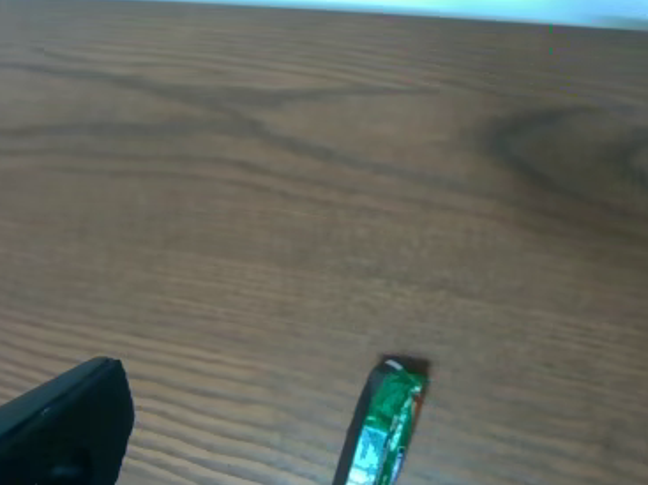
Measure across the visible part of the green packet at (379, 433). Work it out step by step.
True size ≈ 3.5 cm
Edges: (351, 425), (409, 443)
Size in pixels = sqrt((409 - 351)^2 + (443 - 425)^2) = 61 px
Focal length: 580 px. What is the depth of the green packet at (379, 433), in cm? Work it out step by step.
Depth = focal length * true size / size in pixels = 580 * 3.5 / 61 = 33.3 cm
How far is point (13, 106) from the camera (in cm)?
47.4
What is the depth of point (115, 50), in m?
0.479
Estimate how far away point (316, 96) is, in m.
0.434
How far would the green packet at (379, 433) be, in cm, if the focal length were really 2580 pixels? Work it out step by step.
Depth = focal length * true size / size in pixels = 2580 * 3.5 / 61 = 148.0 cm
